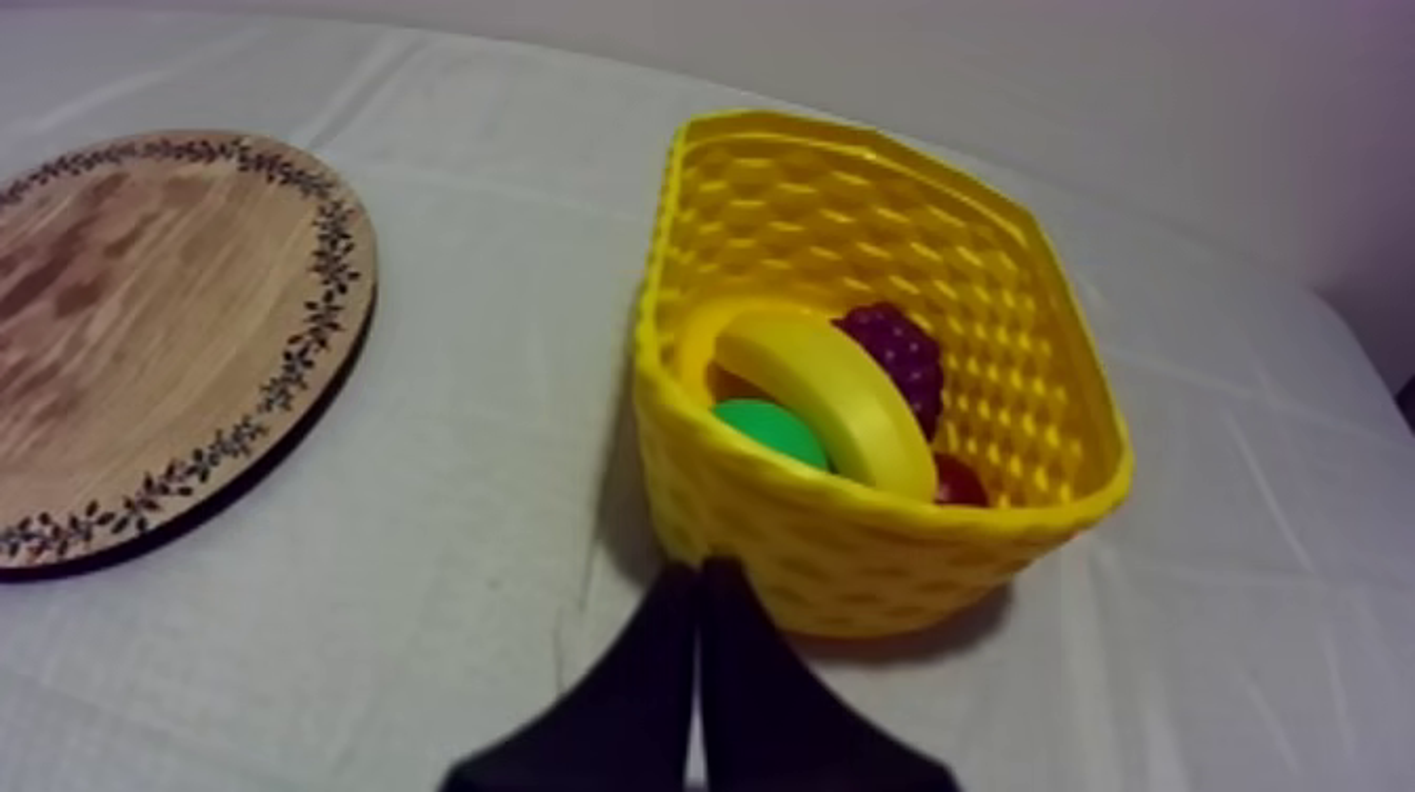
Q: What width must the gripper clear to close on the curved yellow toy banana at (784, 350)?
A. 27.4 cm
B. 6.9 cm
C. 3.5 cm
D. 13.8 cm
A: C
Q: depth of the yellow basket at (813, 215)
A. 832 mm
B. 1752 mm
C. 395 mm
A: C
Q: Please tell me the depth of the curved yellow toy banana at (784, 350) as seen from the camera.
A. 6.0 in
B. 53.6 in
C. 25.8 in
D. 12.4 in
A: D
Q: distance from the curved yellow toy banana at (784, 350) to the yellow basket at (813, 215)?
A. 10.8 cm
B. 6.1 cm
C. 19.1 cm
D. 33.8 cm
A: A
